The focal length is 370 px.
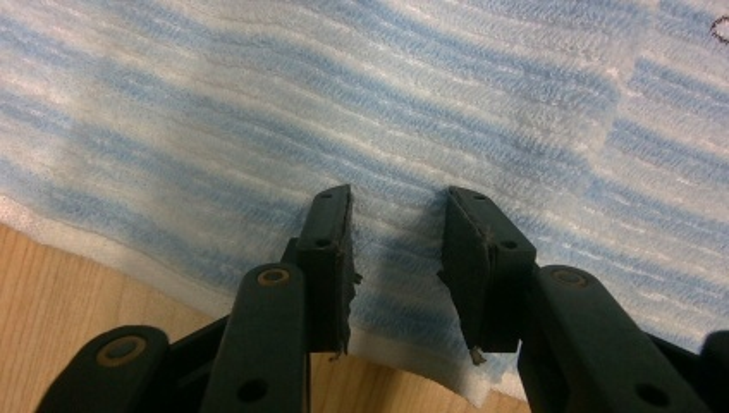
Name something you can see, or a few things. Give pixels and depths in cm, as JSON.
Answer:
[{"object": "towel", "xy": [387, 112], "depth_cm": 12.1}]

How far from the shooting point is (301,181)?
121 millimetres

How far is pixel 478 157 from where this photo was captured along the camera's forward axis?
12.2cm

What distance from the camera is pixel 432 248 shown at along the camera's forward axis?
0.114m

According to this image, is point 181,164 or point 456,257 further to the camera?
point 181,164

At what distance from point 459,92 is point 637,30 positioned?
61mm

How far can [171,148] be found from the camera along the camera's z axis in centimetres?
12.0

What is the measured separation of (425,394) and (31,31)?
0.174 meters

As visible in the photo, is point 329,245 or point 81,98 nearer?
point 329,245

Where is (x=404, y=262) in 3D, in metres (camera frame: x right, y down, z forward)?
(0.013, 0.018, 0.118)

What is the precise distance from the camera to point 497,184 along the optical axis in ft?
0.399

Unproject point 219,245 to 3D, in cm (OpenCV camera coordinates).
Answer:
(-4.8, 1.3, 12.2)

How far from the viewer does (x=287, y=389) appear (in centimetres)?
4.9

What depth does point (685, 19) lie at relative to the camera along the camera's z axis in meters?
0.120

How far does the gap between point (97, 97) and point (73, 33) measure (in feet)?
0.068

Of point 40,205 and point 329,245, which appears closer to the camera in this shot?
point 329,245

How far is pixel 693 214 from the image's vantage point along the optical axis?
0.125m

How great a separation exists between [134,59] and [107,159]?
0.110 ft
